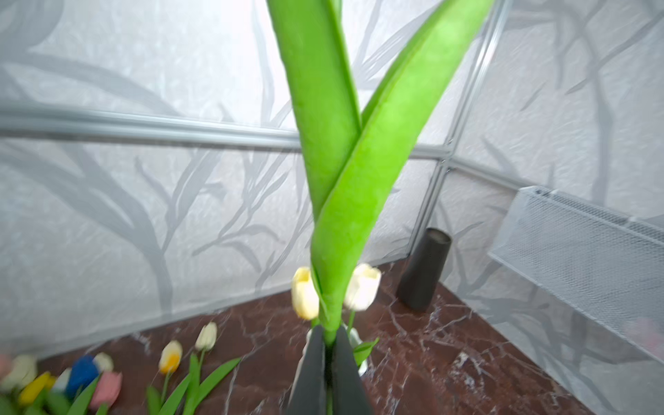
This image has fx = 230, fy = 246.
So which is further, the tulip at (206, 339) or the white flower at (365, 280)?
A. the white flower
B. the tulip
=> B
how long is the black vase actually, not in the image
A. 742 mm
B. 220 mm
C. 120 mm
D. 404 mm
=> B
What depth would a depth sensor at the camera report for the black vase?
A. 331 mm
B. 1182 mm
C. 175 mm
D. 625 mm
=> D
